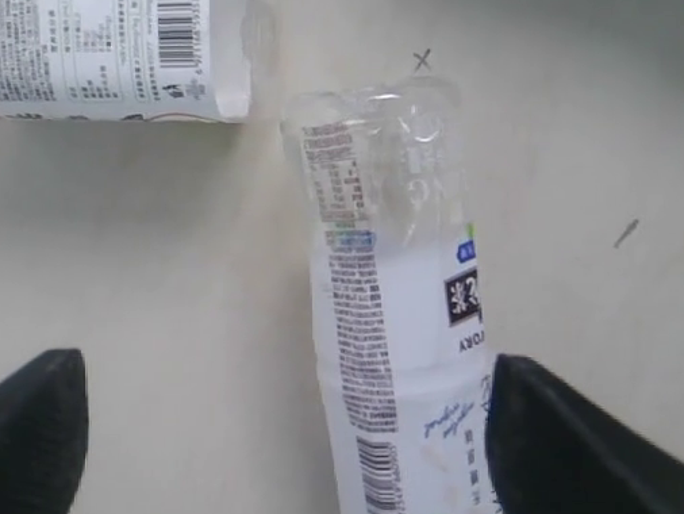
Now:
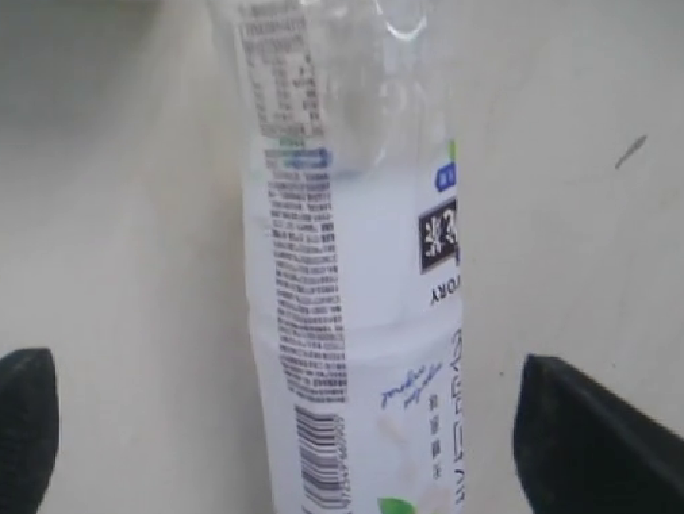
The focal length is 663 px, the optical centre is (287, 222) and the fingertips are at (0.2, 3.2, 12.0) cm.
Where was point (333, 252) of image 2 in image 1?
[379, 308]
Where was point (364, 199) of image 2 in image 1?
[401, 266]
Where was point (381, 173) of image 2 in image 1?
[414, 247]
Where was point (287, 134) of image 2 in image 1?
[341, 219]
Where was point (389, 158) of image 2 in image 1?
[418, 235]
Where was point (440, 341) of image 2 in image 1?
[470, 384]
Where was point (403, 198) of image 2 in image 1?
[431, 266]
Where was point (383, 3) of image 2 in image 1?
[407, 122]
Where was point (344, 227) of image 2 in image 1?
[387, 288]
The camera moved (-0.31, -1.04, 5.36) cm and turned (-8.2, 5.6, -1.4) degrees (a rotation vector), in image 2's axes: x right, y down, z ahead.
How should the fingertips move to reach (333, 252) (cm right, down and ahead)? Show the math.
Match in image 1: (379, 308)
Lens distortion: small
With the camera's turn undone = (379, 308) rotated by (8.2, -5.6, 1.4) degrees = (312, 214)
Shift in y = 214 - 252 = -38 px
Pixels from centre = 214 - 222 = -8 px
Depth = (focal length · move down - pixels from centre · move ahead) / shift = (663 · (-1.04) - (-8) · 5.36) / (-38) = (-689.52 - (-42.88)) / (-38) = -646.64 / (-38) = 17.0 cm
Right of the camera = (x - centre x) · depth / focal length = (333 - 287) · 17.0 / 663 = 1.2 cm
Down from the camera = (y - centre y) · depth / focal length = (252 - 222) · 17.0 / 663 = 0.8 cm
From the fingertips = (right, down, depth) - fingertips = (1.2, 0.8, 17.0) - (0.2, 3.2, 12.0) = (1.0, -2.4, 5.0) cm
Between the fingers? no
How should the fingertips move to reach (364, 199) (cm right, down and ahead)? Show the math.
Match in image 1: (401, 266)
Lens distortion: small
With the camera's turn undone = (401, 266) rotated by (8.2, -5.6, 1.4) degrees = (335, 173)
Shift in x = 335 - 364 = -29 px
Pixels from centre = 335 - 287 = 48 px
Depth = (focal length · move right - pixels from centre · move ahead) / shift = (663 · (-0.31) - 48 · 5.36) / (-29) = (-205.53 - 257.28) / (-29) = -462.81 / (-29) = 16.0 cm
Right of the camera = (x - centre x) · depth / focal length = (364 - 287) · 16.0 / 663 = 1.9 cm
Down from the camera = (y - centre y) · depth / focal length = (199 - 222) · 16.0 / 663 = -0.6 cm
From the fingertips = (right, down, depth) - fingertips = (1.9, -0.6, 16.0) - (0.2, 3.2, 12.0) = (1.7, -3.8, 4.0) cm
Between the fingers? no
